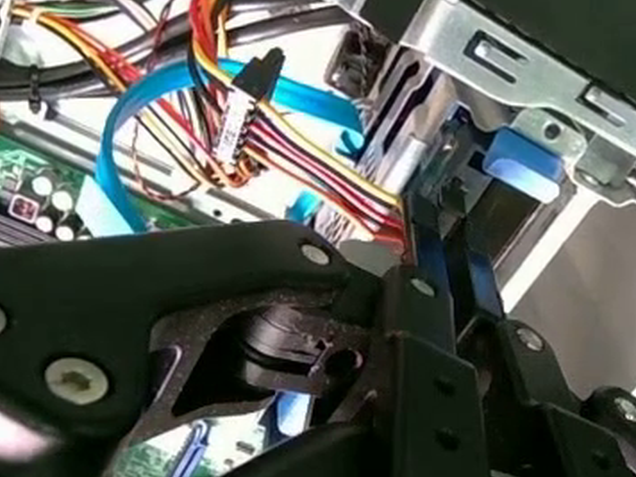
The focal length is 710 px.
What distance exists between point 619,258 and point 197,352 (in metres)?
0.183

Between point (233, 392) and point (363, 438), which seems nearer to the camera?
point (363, 438)

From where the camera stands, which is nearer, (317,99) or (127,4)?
(317,99)

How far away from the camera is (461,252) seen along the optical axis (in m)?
0.145

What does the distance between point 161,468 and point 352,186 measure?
0.292 meters

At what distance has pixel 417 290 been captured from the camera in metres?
0.115

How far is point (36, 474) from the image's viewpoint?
2.74 inches

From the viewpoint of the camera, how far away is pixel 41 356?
0.073 meters

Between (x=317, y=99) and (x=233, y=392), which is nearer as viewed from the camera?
(x=233, y=392)

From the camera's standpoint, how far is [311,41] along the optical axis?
0.957ft

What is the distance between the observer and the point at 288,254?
0.109 meters

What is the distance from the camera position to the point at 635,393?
0.167m

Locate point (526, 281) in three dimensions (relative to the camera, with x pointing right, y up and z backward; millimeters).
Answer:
(51, -10, -169)

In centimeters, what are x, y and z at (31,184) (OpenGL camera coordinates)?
(-12.2, 2.2, -31.6)

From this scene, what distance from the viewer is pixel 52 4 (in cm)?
27.3

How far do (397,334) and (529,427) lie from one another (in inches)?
0.96

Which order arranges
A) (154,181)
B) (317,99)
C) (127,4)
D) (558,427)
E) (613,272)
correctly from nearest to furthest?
(558,427)
(317,99)
(613,272)
(127,4)
(154,181)

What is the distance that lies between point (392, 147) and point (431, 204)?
1.39 inches

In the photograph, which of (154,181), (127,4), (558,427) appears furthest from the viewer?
(154,181)

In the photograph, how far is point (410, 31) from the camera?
130 mm

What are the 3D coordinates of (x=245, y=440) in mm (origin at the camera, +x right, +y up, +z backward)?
(-39, -110, -381)

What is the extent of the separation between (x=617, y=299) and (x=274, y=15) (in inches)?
5.61

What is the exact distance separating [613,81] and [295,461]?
0.091 metres
